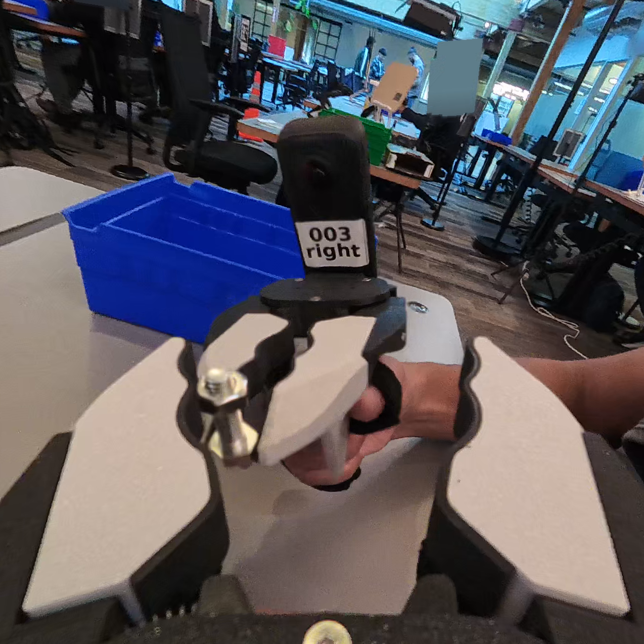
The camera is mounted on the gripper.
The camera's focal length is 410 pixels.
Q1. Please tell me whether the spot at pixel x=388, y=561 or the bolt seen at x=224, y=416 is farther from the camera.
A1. The spot at pixel x=388, y=561 is further.

